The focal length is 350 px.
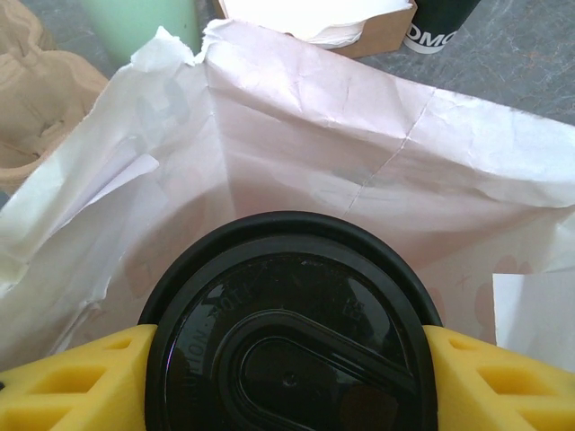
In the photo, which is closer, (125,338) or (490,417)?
(490,417)

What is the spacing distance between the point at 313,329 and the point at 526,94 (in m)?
0.473

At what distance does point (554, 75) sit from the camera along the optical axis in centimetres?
43.4

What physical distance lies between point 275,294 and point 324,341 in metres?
0.016

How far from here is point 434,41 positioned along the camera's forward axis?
0.414 meters

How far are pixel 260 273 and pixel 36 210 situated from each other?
52 millimetres

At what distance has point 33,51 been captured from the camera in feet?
0.893

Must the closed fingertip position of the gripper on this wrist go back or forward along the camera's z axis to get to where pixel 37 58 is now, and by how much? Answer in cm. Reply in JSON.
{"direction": "forward", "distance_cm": 17.6}

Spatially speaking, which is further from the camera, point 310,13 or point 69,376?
point 310,13

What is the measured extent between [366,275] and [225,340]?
0.038 m

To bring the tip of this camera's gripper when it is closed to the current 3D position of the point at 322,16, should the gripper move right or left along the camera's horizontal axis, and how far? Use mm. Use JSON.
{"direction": "right", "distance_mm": 42}

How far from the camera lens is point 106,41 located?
0.343 metres

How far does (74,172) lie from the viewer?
0.253ft

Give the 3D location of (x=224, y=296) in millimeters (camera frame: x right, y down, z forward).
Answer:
(-15, 20, 88)

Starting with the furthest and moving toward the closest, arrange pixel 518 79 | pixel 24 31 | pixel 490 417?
1. pixel 518 79
2. pixel 24 31
3. pixel 490 417

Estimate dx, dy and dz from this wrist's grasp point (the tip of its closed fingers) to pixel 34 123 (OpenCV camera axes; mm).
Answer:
(-200, -109, 187)

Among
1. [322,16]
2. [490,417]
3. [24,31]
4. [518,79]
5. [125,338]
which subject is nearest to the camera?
[490,417]

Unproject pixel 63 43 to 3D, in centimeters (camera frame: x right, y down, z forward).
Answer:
(-25.6, -20.1, 40.7)

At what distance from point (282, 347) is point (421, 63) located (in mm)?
439

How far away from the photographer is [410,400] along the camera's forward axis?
0.082m

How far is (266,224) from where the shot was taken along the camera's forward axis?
0.101 meters

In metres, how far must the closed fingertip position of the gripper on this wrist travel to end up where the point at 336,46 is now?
0.376

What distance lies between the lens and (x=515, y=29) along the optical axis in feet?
1.508

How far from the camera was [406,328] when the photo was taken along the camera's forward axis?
0.085 m

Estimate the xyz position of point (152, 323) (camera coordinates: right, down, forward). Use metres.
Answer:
(-0.035, 0.029, 0.094)

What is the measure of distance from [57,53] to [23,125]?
6.2 centimetres

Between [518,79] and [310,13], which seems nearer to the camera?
[310,13]
